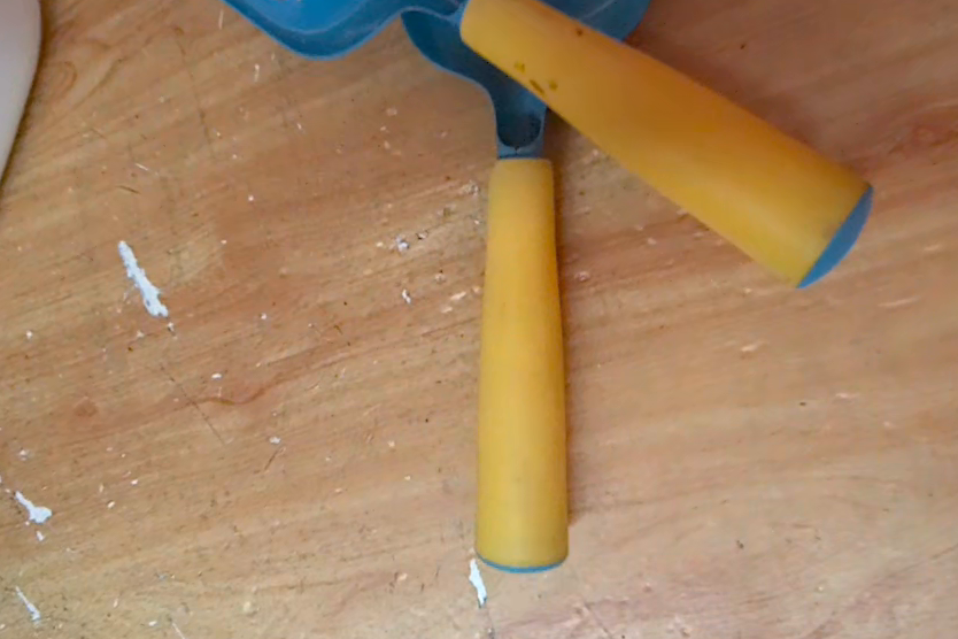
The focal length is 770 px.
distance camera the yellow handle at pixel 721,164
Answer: 16.7 cm.
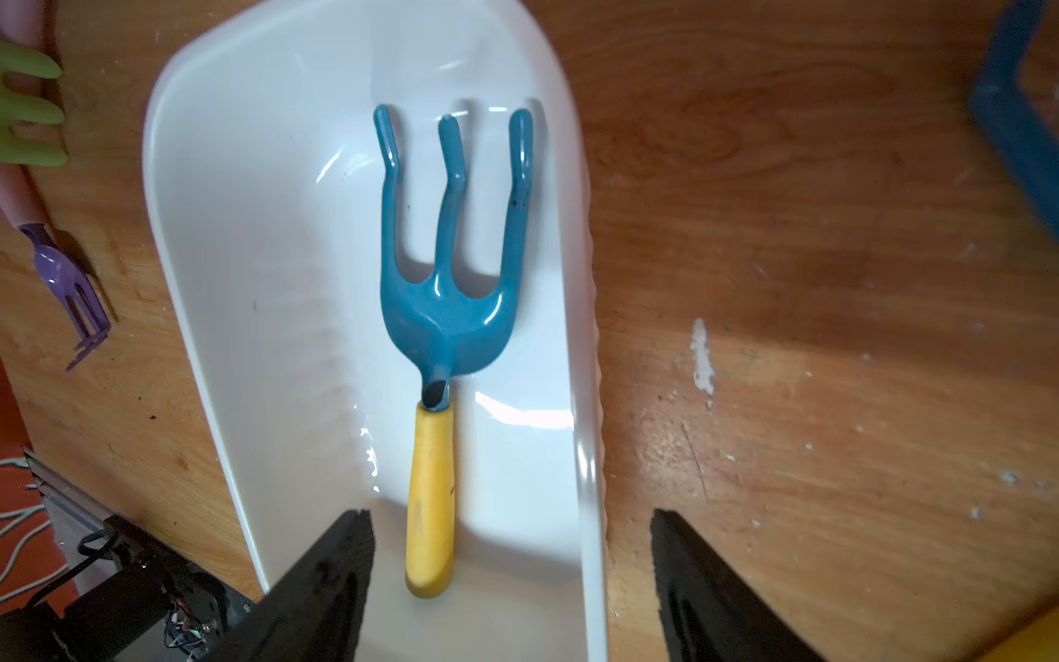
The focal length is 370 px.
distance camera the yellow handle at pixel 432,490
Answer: 17.6 cm.
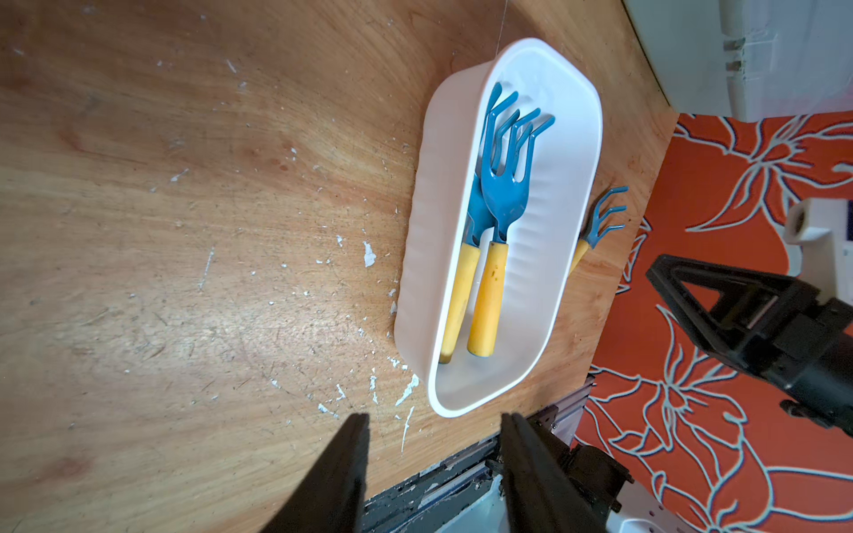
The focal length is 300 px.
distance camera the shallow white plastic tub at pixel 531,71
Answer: 20.1 cm.
